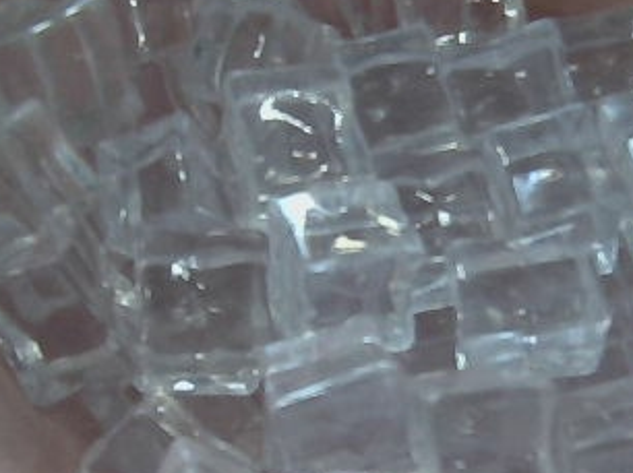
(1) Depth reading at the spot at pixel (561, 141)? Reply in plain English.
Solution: 174 mm.
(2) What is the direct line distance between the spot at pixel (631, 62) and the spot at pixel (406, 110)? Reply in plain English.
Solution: Approximately 53 mm.
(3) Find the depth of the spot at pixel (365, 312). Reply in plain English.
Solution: Roughly 160 mm.
